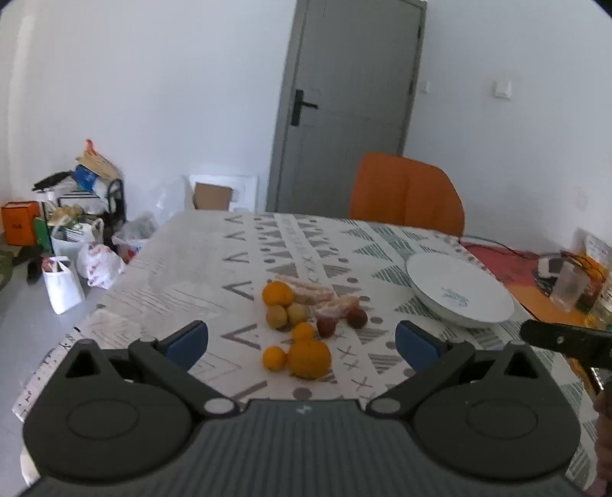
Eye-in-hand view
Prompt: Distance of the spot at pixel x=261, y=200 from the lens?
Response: 5.9 ft

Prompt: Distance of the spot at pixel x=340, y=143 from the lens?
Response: 5.6 ft

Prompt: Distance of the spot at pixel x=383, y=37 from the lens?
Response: 4.6 ft

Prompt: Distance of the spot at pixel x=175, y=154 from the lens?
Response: 5.2 ft

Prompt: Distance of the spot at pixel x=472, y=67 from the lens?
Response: 3.4 ft

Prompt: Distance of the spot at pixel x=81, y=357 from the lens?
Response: 0.2 ft

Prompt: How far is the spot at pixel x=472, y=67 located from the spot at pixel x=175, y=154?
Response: 5.9 ft

